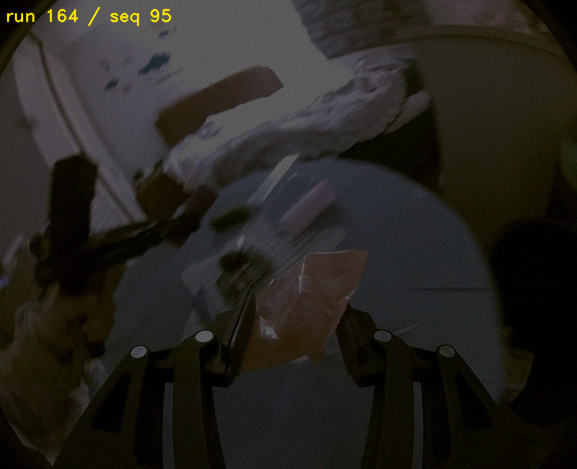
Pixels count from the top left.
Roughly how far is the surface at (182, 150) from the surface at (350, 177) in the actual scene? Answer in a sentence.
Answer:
The segment joining the surface at (182, 150) and the surface at (350, 177) has a length of 80.0 inches.
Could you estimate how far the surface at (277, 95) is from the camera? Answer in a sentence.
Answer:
The surface at (277, 95) has a depth from the camera of 80.4 inches.
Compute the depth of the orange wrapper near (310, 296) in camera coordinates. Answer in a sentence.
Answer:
By my estimate, the orange wrapper near (310, 296) is 3.8 inches from the camera.
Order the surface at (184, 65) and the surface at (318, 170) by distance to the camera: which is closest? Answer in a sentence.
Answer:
Between the surface at (184, 65) and the surface at (318, 170), the lens is nearest to the surface at (318, 170).
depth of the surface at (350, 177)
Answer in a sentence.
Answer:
Along the camera's viewing axis, the surface at (350, 177) is 11.3 inches out.
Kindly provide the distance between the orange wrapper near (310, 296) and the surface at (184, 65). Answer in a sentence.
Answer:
distance from the orange wrapper near (310, 296) to the surface at (184, 65) is roughly 111.2 inches
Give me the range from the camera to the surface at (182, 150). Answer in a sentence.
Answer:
From where the picture was taken, the surface at (182, 150) is about 71.5 inches away.
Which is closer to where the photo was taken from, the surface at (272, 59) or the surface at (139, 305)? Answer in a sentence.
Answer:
For the surface at (272, 59) versus the surface at (139, 305), closer to the camera is the surface at (139, 305).
